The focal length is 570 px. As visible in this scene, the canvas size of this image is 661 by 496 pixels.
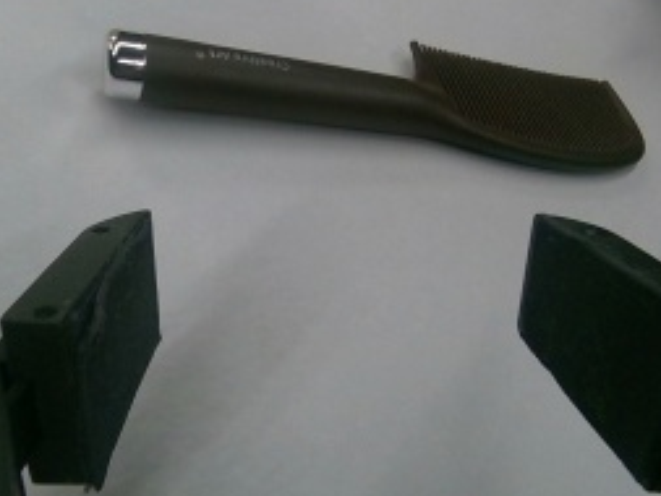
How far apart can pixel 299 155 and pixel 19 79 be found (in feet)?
0.283

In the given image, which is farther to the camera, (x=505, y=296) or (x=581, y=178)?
(x=581, y=178)

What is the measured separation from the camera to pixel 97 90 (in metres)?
0.165

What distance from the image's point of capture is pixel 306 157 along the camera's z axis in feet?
0.597

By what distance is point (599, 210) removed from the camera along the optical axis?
223 mm

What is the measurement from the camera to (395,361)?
0.160m

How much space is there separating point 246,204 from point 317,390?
57 millimetres

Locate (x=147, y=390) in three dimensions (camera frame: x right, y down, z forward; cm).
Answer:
(-4.3, 3.4, 13.1)

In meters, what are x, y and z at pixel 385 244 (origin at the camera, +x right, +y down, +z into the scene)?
(0.017, -0.001, 0.177)

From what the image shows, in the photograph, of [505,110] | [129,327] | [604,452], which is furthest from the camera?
[505,110]

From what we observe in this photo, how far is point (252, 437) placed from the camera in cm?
13.5

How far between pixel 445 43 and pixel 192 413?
183 mm

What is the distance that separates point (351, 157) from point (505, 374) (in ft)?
0.270

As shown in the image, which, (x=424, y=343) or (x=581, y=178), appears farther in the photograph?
(x=581, y=178)

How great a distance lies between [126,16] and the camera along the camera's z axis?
0.599 feet

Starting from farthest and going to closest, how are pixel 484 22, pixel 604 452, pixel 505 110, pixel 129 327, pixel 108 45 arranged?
1. pixel 484 22
2. pixel 505 110
3. pixel 604 452
4. pixel 108 45
5. pixel 129 327

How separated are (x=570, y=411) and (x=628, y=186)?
0.107m

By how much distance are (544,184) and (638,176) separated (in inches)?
2.06

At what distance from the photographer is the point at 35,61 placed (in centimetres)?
16.1

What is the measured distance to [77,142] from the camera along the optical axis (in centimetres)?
15.4

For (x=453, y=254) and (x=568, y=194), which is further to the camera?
(x=568, y=194)

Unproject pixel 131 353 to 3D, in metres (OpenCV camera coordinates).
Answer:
(-0.031, 0.017, 0.086)

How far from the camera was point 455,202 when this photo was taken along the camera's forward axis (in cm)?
19.7
